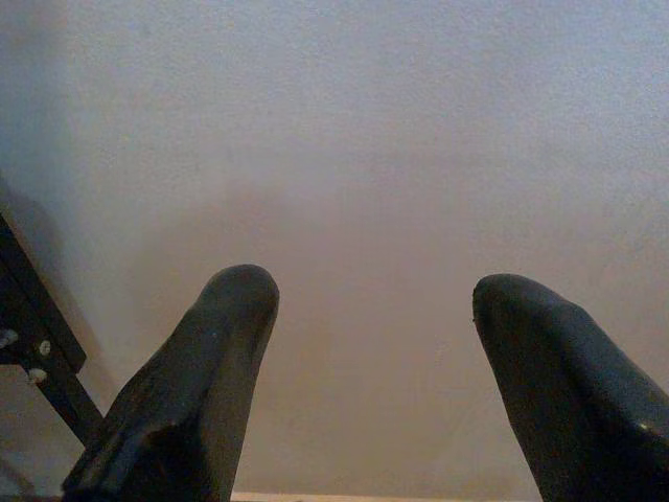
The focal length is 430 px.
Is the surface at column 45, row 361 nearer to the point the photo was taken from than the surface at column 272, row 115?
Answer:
No
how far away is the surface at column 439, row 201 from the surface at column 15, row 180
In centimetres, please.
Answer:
29.8
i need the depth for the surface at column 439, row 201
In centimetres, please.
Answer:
30.5
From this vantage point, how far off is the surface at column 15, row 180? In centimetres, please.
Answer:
29.6
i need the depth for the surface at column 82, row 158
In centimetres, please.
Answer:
28.5
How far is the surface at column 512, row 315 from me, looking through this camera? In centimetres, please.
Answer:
8.5
